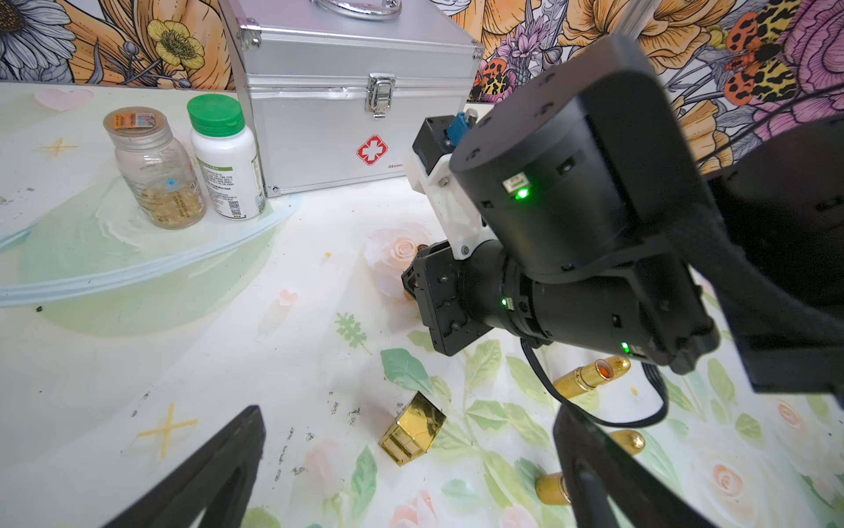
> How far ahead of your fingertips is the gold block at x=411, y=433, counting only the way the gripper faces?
0.047 meters
